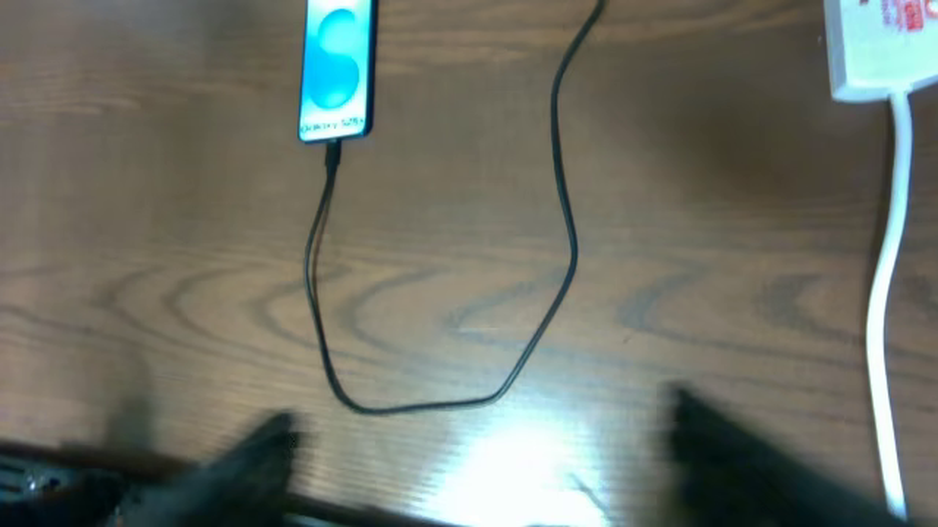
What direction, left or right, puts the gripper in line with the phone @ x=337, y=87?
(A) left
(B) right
A
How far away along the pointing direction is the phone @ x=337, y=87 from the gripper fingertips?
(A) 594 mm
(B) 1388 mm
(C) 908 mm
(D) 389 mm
D
